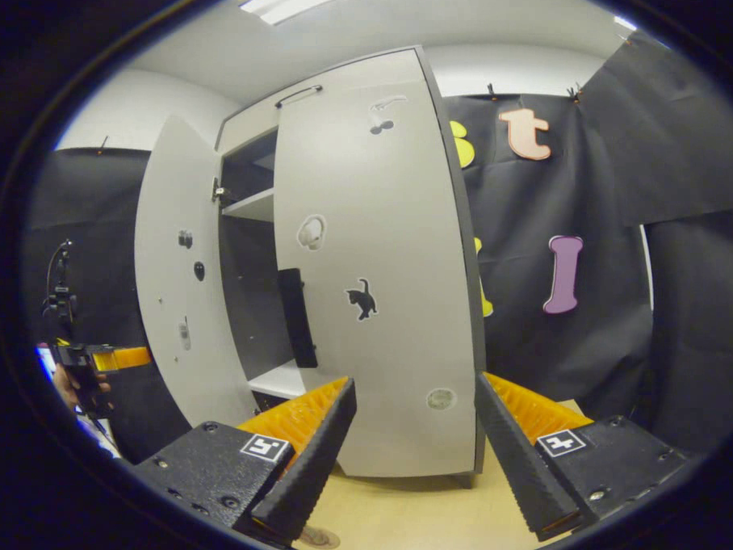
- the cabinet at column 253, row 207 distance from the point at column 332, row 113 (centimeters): 29.6
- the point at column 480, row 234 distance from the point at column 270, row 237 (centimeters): 65.0
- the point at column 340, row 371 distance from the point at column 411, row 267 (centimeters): 21.4
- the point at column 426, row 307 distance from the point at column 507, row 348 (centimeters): 65.6
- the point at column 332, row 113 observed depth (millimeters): 385
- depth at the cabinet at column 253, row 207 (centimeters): 54.8
